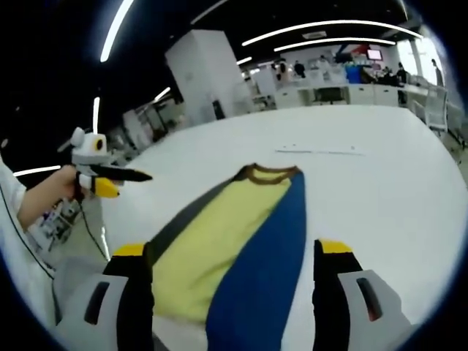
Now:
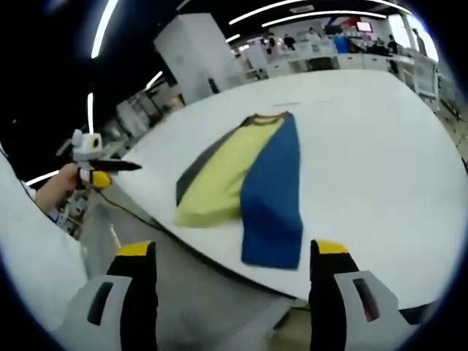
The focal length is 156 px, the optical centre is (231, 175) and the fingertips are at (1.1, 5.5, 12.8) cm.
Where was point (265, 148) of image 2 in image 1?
[261, 226]
